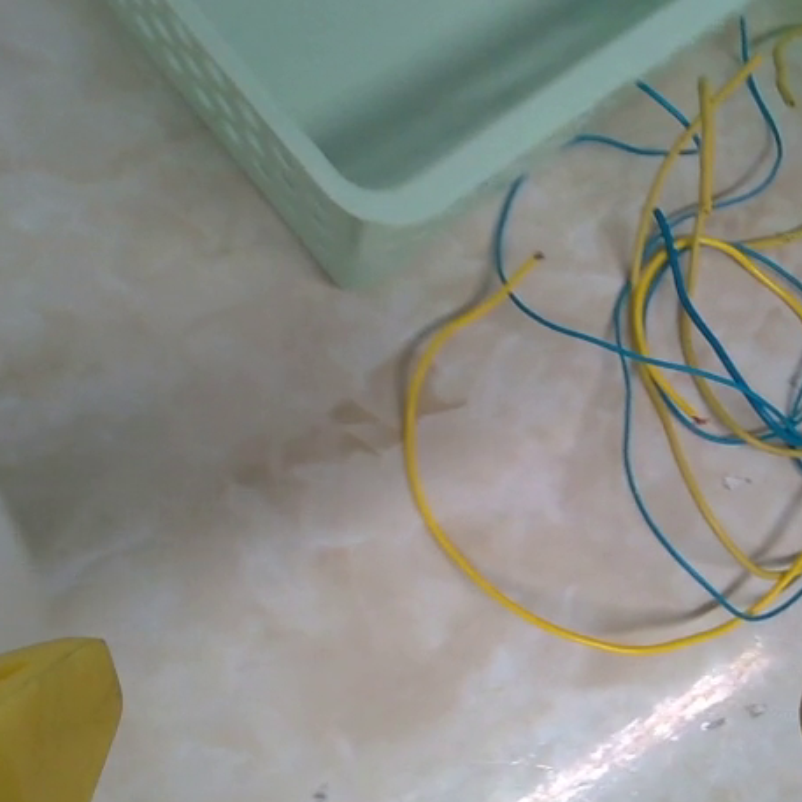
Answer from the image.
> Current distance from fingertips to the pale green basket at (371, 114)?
The fingertips are 215 millimetres from the pale green basket at (371, 114).
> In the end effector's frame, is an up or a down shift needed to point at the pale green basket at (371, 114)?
In the gripper's frame, the vertical direction toward the pale green basket at (371, 114) is up.
